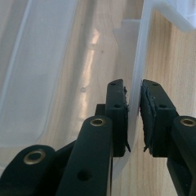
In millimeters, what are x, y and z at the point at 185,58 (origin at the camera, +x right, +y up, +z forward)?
(96, 44, 185)

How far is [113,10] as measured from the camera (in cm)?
22.5

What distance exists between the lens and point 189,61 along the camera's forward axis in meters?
0.182

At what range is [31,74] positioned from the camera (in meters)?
0.244

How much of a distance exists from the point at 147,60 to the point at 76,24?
0.357 feet

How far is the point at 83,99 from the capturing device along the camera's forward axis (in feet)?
0.703

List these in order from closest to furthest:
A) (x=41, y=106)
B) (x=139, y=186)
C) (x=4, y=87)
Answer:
(x=139, y=186) → (x=41, y=106) → (x=4, y=87)

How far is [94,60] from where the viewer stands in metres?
0.220

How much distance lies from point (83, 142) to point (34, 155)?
1.7 cm

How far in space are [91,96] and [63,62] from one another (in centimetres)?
6.1

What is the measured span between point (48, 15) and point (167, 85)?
0.186 metres

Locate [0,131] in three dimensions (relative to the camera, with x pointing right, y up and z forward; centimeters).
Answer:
(-11.9, -4.1, 23.4)

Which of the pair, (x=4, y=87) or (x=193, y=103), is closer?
(x=193, y=103)

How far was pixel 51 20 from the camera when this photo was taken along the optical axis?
0.823 feet

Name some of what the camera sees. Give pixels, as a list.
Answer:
- clear plastic storage box [8,82]

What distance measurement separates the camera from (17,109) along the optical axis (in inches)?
9.39

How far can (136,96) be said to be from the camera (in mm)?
101

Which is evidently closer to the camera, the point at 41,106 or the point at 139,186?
the point at 139,186
